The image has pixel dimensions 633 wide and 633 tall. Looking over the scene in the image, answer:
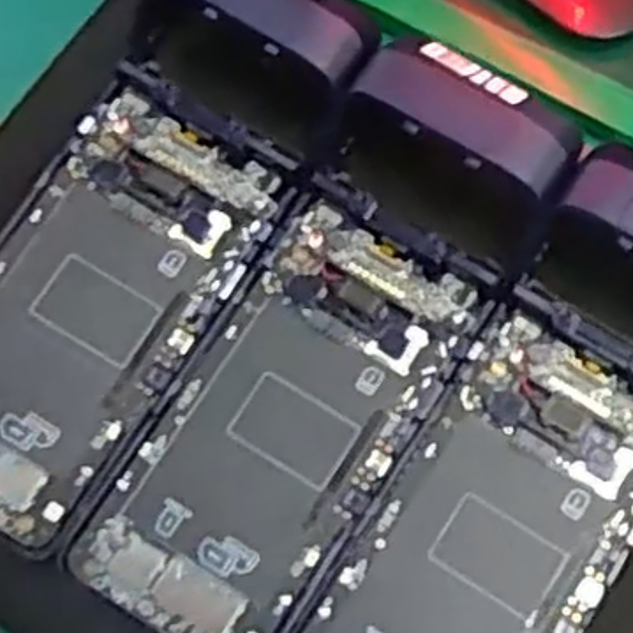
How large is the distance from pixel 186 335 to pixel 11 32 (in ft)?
0.62

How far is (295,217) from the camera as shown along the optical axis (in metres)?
0.42

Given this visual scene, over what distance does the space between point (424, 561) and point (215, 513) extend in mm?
72

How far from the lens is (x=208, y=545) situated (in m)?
0.39

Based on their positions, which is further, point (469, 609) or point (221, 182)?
point (221, 182)

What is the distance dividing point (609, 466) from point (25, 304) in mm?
209

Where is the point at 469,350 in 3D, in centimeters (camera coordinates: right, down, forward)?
(5.4, 1.2, 40.4)

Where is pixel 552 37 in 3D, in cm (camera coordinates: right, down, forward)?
(9.2, -10.8, 44.2)

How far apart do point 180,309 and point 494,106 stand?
0.430ft

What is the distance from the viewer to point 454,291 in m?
0.41

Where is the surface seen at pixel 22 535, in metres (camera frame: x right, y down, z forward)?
(-0.098, 0.073, 0.396)

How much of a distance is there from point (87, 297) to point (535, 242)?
16.0 cm

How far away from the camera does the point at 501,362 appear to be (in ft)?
1.31

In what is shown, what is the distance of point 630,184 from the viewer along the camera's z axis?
14.87 inches

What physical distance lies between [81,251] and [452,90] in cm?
14.2

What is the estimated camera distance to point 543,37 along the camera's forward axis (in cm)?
44.3

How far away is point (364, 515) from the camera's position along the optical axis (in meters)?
0.39

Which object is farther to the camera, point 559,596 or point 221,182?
point 221,182

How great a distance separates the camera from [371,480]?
1.291 ft

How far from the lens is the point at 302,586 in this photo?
15.19 inches
